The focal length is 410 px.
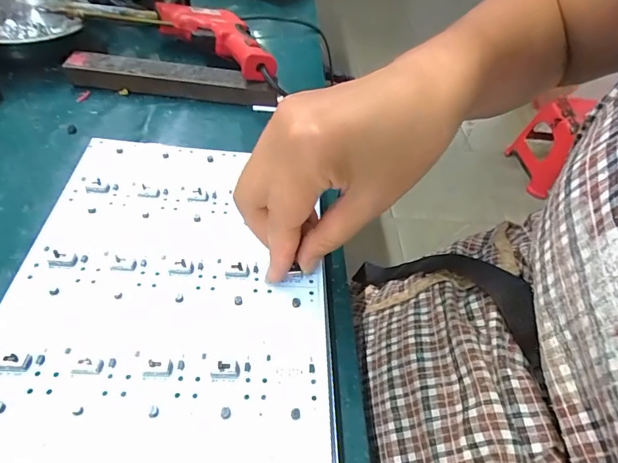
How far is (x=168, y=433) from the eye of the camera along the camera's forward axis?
0.18 meters

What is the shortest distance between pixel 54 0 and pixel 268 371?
1.503 feet

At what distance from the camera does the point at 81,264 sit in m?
0.23

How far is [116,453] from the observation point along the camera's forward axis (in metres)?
0.17

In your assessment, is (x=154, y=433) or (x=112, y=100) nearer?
(x=154, y=433)

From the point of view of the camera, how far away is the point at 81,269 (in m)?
0.23

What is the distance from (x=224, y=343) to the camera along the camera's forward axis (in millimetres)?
212

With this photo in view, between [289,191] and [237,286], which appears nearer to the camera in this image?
[289,191]

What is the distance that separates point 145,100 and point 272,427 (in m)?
0.32

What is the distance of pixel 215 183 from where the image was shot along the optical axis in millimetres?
287

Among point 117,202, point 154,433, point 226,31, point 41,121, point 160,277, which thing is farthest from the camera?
point 226,31

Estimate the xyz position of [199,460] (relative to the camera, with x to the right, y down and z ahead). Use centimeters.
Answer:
(-4.7, 9.7, 17.6)

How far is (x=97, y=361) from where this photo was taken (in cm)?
19.9

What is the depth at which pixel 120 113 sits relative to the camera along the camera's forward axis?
36.4 centimetres

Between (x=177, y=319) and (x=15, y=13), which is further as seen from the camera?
(x=15, y=13)

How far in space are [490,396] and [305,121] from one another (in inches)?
6.34

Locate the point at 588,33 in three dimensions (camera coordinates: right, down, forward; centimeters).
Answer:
(19.0, -13.4, 27.9)

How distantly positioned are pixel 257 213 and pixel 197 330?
0.07 meters

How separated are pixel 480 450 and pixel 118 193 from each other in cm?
25.6

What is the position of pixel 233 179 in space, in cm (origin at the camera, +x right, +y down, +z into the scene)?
(-5.3, -3.6, 29.2)

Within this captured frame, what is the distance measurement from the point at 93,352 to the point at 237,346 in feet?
0.23

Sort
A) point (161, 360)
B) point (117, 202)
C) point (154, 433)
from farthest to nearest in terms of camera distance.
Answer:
point (117, 202)
point (161, 360)
point (154, 433)

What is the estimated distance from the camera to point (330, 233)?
21.9 cm
